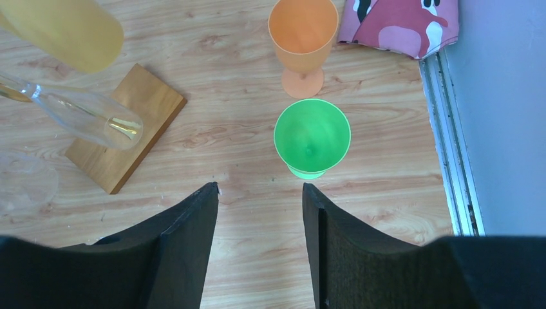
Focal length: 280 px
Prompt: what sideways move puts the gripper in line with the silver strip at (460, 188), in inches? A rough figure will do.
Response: right: 12

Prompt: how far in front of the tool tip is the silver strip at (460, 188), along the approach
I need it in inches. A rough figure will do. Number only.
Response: 6

